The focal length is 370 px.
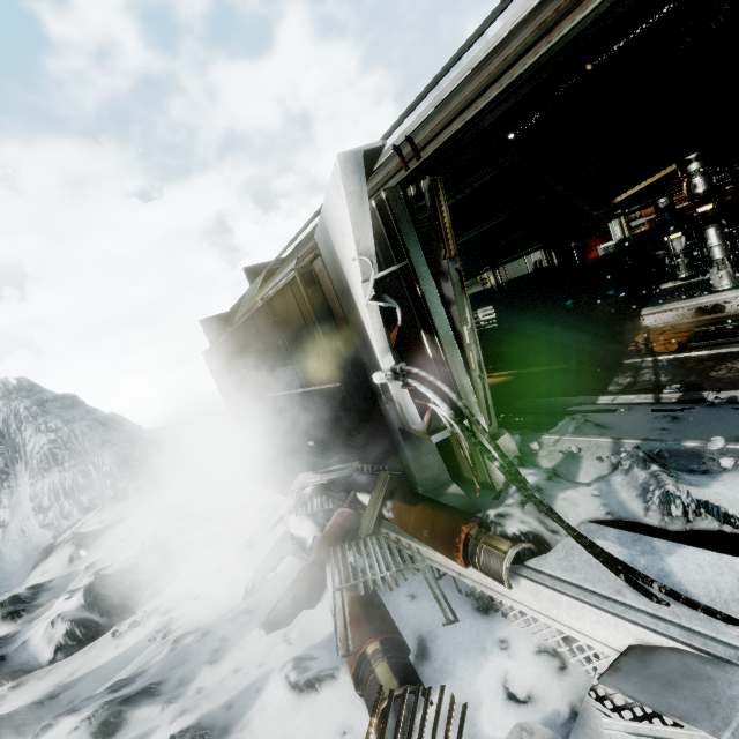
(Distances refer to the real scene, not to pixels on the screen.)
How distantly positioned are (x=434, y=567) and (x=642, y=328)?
23.0 feet

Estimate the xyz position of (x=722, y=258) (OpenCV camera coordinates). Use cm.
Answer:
(623, -197, 653)

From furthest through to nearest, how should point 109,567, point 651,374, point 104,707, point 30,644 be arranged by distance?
1. point 109,567
2. point 651,374
3. point 30,644
4. point 104,707

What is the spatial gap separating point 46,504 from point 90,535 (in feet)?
12.7

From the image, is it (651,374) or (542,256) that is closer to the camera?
(651,374)

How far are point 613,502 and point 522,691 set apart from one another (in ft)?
4.23

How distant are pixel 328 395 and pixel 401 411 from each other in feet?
6.72

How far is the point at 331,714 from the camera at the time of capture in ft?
6.81

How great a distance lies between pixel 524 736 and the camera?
67.6 inches

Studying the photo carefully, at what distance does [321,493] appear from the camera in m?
4.70

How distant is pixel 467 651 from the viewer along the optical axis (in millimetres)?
2152

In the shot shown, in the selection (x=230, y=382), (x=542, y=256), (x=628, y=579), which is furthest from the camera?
(x=542, y=256)

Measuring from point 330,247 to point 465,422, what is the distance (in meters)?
1.75

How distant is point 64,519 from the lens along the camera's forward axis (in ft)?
32.2

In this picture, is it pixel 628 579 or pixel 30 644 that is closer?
pixel 628 579

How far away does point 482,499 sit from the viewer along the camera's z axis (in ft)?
10.5

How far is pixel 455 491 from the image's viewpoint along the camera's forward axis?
3.30 meters

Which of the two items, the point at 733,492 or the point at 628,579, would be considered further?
the point at 733,492

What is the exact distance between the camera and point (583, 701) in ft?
5.73

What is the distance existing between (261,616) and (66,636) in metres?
2.63

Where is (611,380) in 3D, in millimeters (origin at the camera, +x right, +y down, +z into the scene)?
(3780, 171, 5773)

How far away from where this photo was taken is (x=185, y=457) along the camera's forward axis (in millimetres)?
12375

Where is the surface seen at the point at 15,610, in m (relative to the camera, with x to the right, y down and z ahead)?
(-5.21, 3.54, 5.44)
